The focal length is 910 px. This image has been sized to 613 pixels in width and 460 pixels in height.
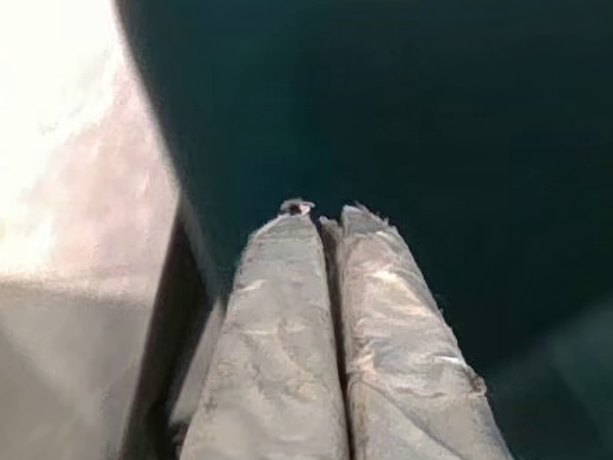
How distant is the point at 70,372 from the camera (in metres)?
0.877

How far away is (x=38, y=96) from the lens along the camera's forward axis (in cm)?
114.4

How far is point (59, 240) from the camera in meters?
0.990

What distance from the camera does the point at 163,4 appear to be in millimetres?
315

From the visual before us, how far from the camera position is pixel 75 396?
86.0cm

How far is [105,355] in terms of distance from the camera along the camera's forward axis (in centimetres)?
90.0

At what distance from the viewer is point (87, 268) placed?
0.970 m

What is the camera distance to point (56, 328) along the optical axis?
0.910m

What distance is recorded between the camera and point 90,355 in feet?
2.943
